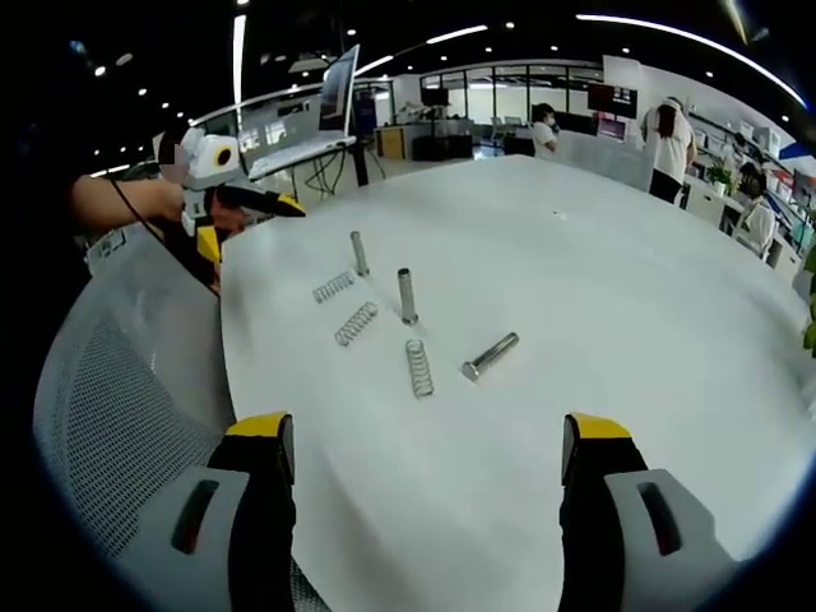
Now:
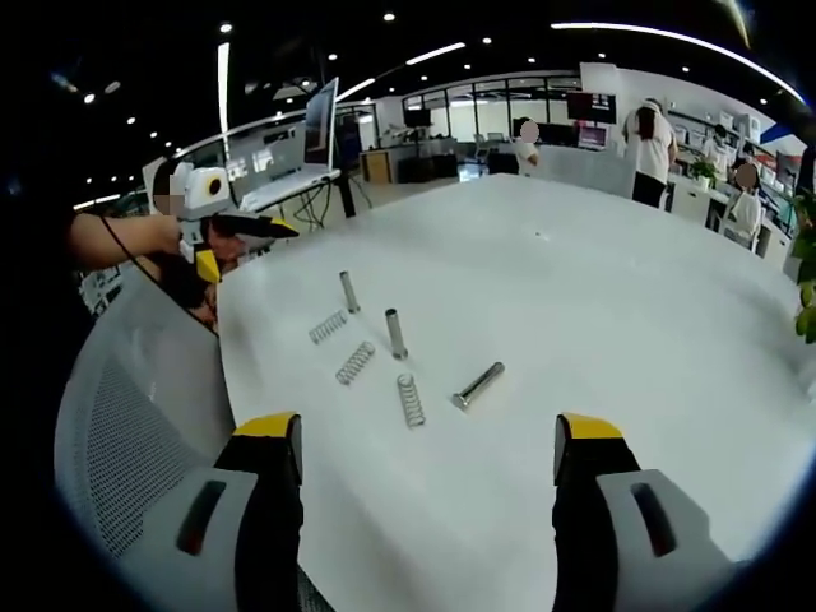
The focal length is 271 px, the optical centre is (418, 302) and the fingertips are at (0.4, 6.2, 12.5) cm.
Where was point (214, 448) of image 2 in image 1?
[205, 416]
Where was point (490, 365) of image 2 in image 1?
[503, 335]
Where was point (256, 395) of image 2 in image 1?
[248, 363]
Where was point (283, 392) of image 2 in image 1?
[278, 359]
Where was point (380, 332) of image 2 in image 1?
[390, 295]
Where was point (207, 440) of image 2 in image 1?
[202, 407]
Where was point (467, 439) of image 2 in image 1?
[476, 412]
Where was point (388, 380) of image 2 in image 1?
[395, 345]
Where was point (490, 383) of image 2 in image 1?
[502, 353]
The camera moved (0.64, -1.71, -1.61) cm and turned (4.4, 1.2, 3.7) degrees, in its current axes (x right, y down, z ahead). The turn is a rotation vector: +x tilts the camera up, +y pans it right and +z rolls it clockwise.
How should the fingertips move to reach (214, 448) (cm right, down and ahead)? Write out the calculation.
Match in image 1: (205, 416)
Lens distortion: too large to triangulate
Estimated depth ≈ 19.2 cm
Right of the camera ≈ -21.5 cm
Down from the camera ≈ 15.4 cm
From the fingertips = (right, down, depth) - fingertips = (-21.5, 15.4, 19.2) - (0.4, 6.2, 12.5) = (-21.9, 9.2, 6.7) cm
If I closed now, would that point be between the fingertips? no
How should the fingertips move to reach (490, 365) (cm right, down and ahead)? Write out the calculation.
Match in image 1: (503, 335)
Lens distortion: too large to triangulate
Estimated depth ≈ 25.7 cm
Right of the camera ≈ 7.1 cm
Down from the camera ≈ 6.2 cm
From the fingertips = (right, down, depth) - fingertips = (7.1, 6.2, 25.7) - (0.4, 6.2, 12.5) = (6.7, 0.0, 13.2) cm
If I closed now, would that point be between the fingertips? no
